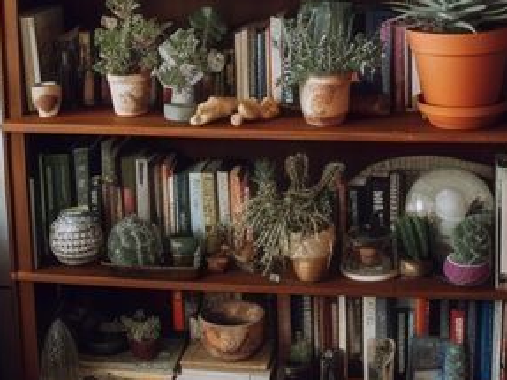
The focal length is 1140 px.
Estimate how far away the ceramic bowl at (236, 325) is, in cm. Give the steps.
Endpoints: (200, 327), (265, 327)
Actual size ~ 15.4 cm
Size in pixels = 265 - 200 = 65 px
Depth = focal length * actual size / size in pixels = 1140 * 15.4 / 65 = 270.1 cm
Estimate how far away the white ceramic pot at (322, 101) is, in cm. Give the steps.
Endpoints: (325, 75), (325, 127)
Actual size ~ 11.6 cm
Size in pixels = 127 - 75 = 52 px
Depth = focal length * actual size / size in pixels = 1140 * 11.6 / 52 = 254.3 cm
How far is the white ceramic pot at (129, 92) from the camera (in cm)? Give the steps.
Endpoints: (108, 89), (152, 89)
Actual size ~ 10.3 cm
Size in pixels = 152 - 108 = 44 px
Depth = focal length * actual size / size in pixels = 1140 * 10.3 / 44 = 266.9 cm
